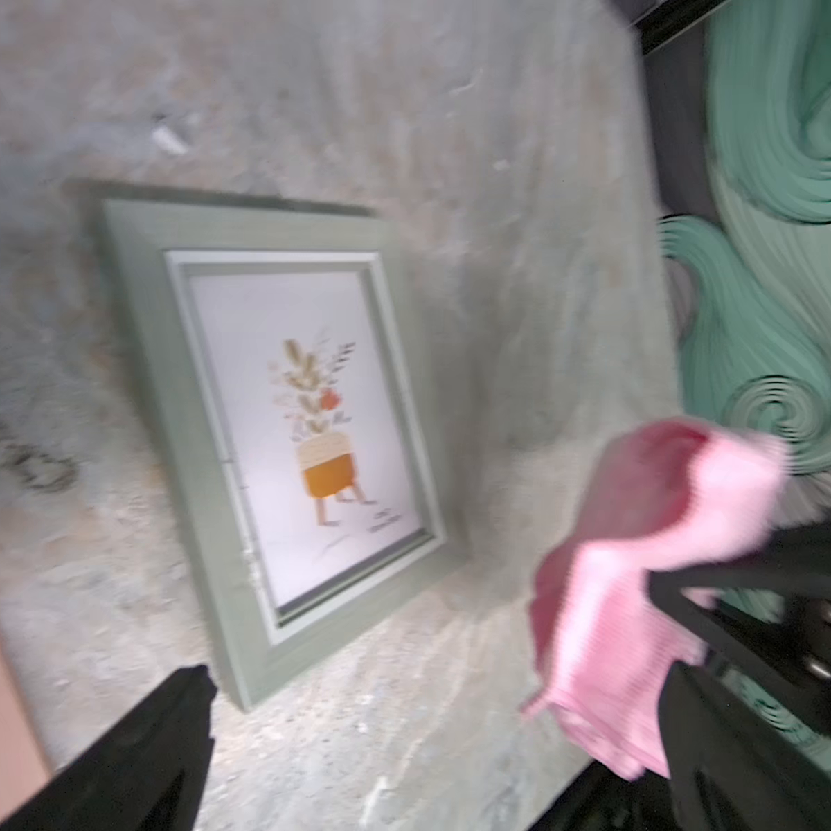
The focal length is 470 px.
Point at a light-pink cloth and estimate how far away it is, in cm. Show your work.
Pixel: (641, 561)
Opposite edges: (572, 741), (706, 424)
Span in the image = sqrt((706 - 572)**2 + (741 - 424)**2) = 344 px
Real span ~ 14.9 cm
Distance from the camera = focal length * real span / span in the image = 470 * 14.9 / 344 = 20.4 cm
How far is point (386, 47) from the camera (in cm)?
29.6
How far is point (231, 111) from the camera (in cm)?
22.5
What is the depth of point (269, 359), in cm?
22.3
